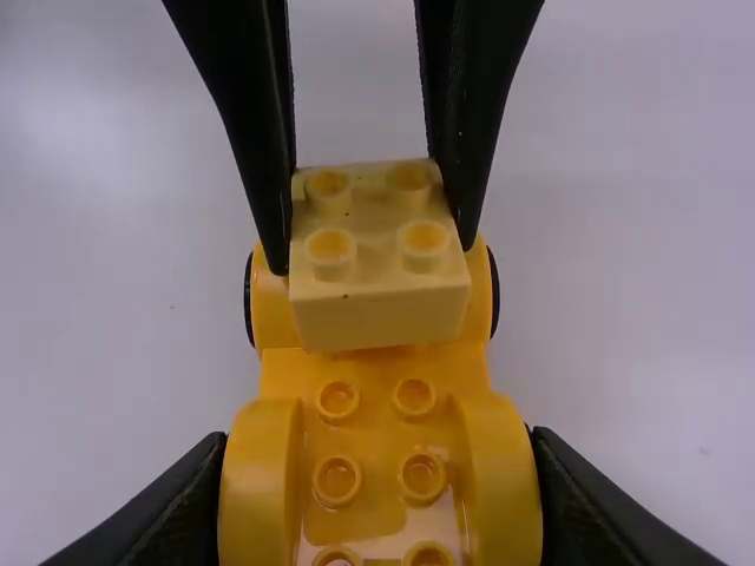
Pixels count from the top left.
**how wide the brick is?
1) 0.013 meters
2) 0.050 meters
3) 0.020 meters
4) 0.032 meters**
4

